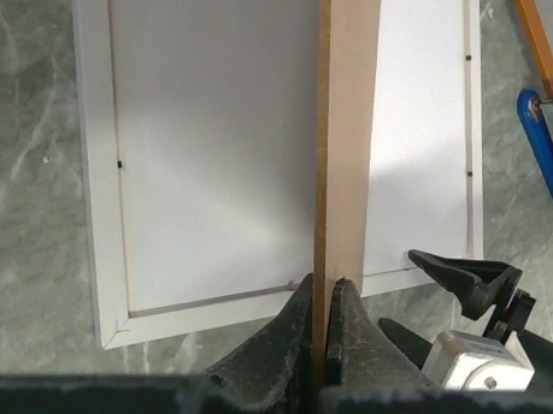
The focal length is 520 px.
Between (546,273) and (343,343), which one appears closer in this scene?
(343,343)

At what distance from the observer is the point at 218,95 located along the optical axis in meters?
0.346

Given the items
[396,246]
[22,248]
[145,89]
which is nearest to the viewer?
[22,248]

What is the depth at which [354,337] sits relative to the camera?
0.094 metres

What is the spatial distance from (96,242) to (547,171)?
0.464m

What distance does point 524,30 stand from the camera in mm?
497

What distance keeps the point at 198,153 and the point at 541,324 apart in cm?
43.8

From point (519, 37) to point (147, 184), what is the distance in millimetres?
416

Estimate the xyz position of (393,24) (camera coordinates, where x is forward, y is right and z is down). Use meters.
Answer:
(0.418, 0.096, -0.148)

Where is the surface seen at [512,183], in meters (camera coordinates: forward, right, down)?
(0.515, 0.247, -0.025)

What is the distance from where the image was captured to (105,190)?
31.0cm

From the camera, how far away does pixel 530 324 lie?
1.758 feet

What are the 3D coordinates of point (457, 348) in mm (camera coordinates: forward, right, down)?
(241, 88, 69)

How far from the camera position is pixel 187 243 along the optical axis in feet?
1.102

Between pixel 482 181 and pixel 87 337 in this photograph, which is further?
pixel 482 181

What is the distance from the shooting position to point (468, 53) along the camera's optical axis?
1.518ft

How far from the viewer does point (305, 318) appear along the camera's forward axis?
10.8cm

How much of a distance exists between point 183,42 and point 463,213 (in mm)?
288

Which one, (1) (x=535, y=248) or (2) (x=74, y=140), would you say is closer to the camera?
(2) (x=74, y=140)

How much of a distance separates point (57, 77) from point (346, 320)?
0.828 ft

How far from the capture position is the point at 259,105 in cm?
36.1

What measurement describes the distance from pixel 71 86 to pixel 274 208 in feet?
0.470

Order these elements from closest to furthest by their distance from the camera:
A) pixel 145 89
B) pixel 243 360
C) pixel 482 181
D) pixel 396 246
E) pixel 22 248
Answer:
pixel 243 360 < pixel 22 248 < pixel 145 89 < pixel 396 246 < pixel 482 181
